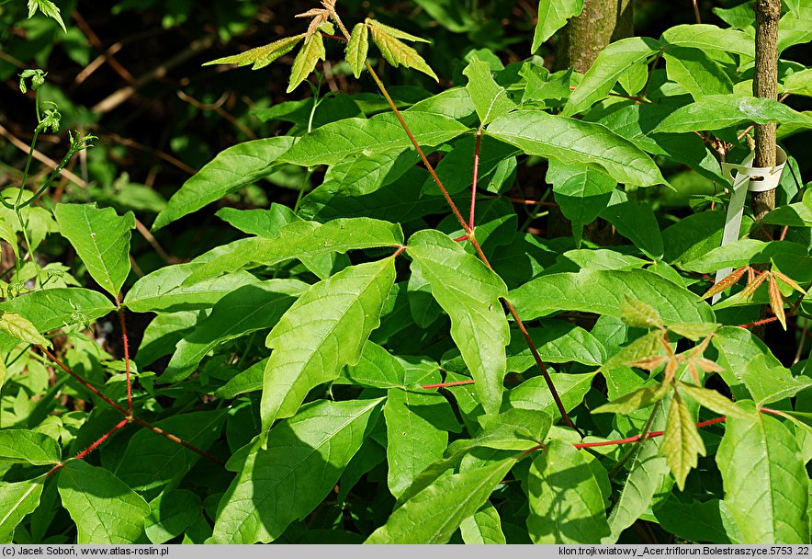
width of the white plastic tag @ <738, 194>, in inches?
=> 0.8 inches.
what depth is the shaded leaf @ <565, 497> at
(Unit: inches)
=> 14.9 inches.
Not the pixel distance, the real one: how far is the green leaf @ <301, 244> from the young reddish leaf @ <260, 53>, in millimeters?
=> 72 millimeters.
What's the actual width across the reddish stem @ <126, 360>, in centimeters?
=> 0.2 centimeters.
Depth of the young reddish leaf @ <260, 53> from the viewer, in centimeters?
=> 42.1 centimeters.
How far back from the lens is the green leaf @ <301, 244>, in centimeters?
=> 41.1 centimeters.
